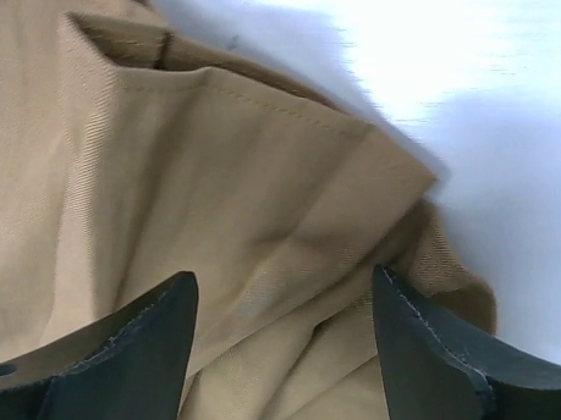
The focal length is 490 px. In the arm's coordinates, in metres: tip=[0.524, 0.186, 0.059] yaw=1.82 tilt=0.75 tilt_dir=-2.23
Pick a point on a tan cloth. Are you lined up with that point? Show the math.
Tan cloth: pixel (95, 154)
Where the gripper would land if lowered vertically: (283, 280)
Error right in the image ≈ -0.022 m
Error up in the image ≈ 0.044 m
Image right, in the arm's axes = (cos(yaw), sin(yaw)) = (cos(1.82), sin(1.82)) = (-0.247, 0.969)
Image up, in the arm's axes = (-sin(yaw), cos(yaw)) = (-0.969, -0.247)
Move = error right × image right + error up × image up = -0.022 × (-0.247, 0.969) + 0.044 × (-0.969, -0.247) = (-0.037, -0.032) m
Target = tip + move = (0.524, 0.186) + (-0.037, -0.032) = (0.487, 0.154) m
Distance to move = √((-0.037)² + (-0.032)²) = 0.049 m
Lined up (within 0.02 m)? 0.049 ≥ 0.02, so no
